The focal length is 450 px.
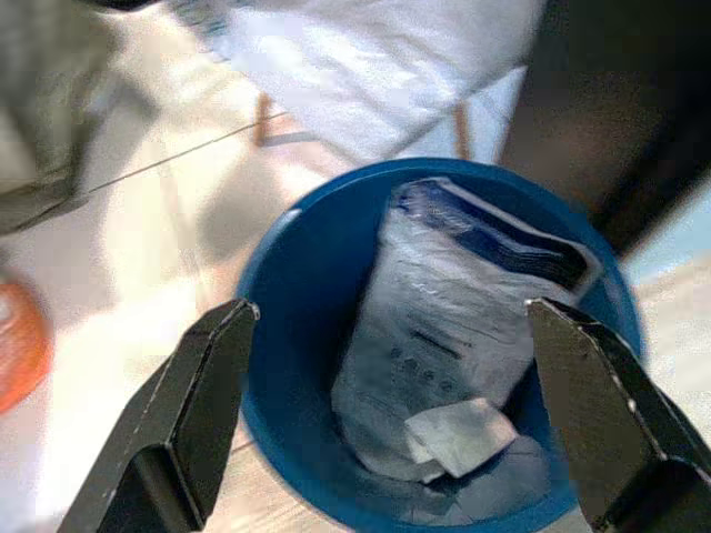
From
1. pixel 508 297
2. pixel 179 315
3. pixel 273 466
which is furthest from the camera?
pixel 179 315

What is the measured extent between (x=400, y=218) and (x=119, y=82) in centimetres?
79.4

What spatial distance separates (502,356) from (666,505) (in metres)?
0.413

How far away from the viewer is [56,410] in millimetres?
637

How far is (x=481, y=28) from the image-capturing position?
432 mm

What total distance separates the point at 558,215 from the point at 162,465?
1.139 ft

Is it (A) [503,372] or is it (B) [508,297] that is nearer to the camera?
(B) [508,297]

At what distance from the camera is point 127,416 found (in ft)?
0.235

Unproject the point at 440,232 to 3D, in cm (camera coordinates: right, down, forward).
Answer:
(7.4, -3.0, 41.1)

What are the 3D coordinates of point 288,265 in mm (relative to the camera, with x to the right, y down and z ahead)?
(-61, 0, 393)

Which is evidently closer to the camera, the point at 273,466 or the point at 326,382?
the point at 273,466

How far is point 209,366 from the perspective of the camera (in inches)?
3.18

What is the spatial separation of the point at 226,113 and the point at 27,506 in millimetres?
678

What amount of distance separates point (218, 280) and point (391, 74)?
1.360ft

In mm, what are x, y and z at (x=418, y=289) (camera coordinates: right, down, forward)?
(60, 23, 459)

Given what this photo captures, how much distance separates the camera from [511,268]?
0.389 meters

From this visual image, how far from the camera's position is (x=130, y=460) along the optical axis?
0.065m

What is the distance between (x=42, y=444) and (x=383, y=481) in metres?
0.474

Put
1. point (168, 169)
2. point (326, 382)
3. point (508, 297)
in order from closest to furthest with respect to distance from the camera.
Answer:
point (508, 297), point (326, 382), point (168, 169)

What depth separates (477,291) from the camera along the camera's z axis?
424 millimetres

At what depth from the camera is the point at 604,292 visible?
1.115 ft

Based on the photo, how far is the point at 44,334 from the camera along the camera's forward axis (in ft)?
2.253
